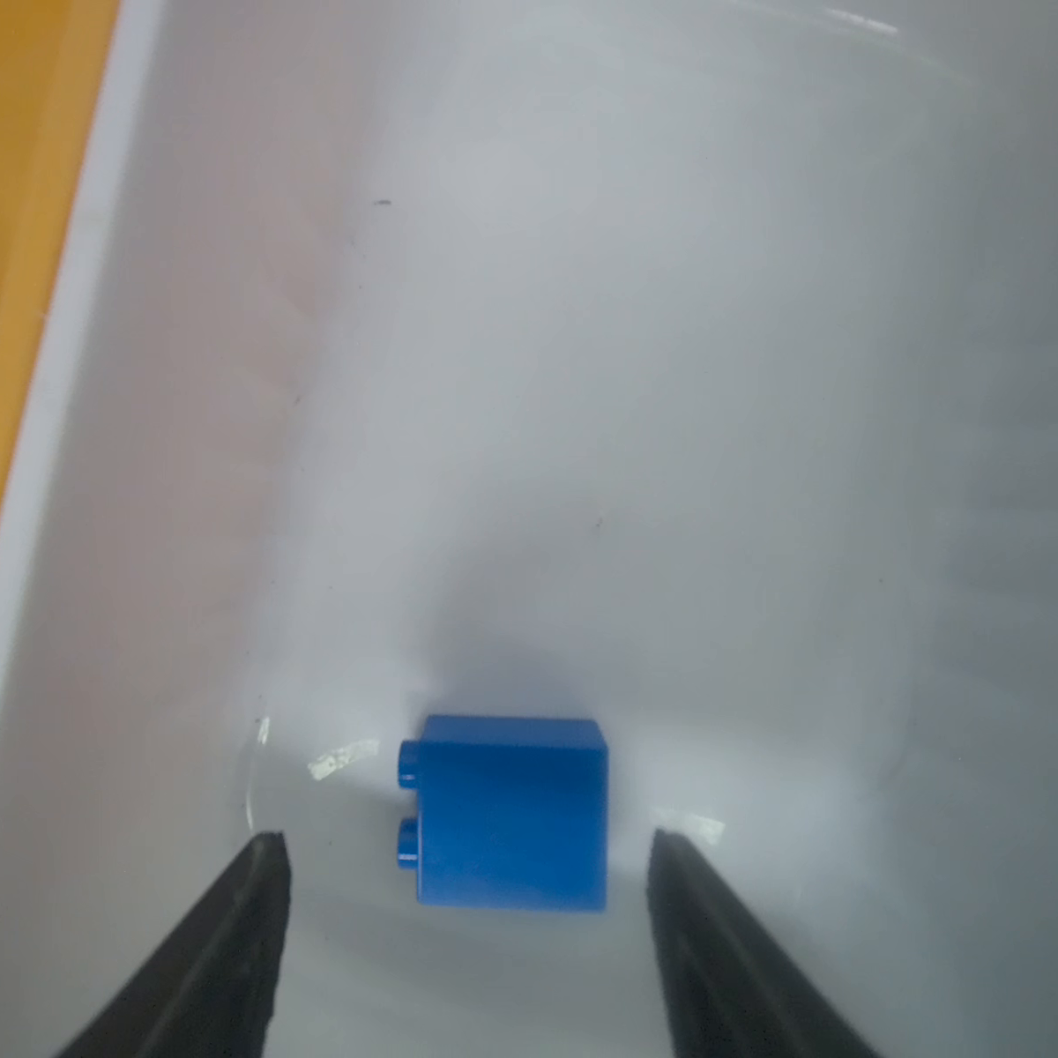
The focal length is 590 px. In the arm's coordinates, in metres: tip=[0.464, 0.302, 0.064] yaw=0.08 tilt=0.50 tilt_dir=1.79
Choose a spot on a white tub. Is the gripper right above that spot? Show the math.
White tub: at (744, 380)
Going straight down, the gripper lands at: (470, 798)
Error right in the image ≈ 0.060 m
Error up in the image ≈ 0.081 m
Image right, in the arm's axes = (cos(yaw), sin(yaw)) = (cos(0.08), sin(0.08)) = (0.997, 0.080)
Image up, in the arm's axes = (-sin(yaw), cos(yaw)) = (-0.080, 0.997)
Move = error right × image right + error up × image up = 0.060 × (0.997, 0.080) + 0.081 × (-0.080, 0.997) = (0.053, 0.086) m
Goal = tip + move = (0.464, 0.302) + (0.053, 0.086) = (0.517, 0.388) m
Length of the move = √(0.053² + 0.086²) = 0.101 m
Lined up (within 0.02 m)? 0.101 ≥ 0.02, so no
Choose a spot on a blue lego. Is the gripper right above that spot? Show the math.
Blue lego: at (503, 839)
Going straight down, the gripper lands at: (470, 798)
Error right in the image ≈ 0.006 m
Error up in the image ≈ -0.008 m
Image right, in the arm's axes = (cos(yaw), sin(yaw)) = (cos(0.08), sin(0.08)) = (0.997, 0.080)
Image up, in the arm's axes = (-sin(yaw), cos(yaw)) = (-0.080, 0.997)
Move = error right × image right + error up × image up = 0.006 × (0.997, 0.080) + (-0.008) × (-0.080, 0.997) = (0.007, -0.007) m
Goal = tip + move = (0.464, 0.302) + (0.007, -0.007) = (0.471, 0.295) m
Length of the move = √(0.007² + (-0.007)²) = 0.010 m
Lined up (within 0.02 m)? 0.010 < 0.02, so yes
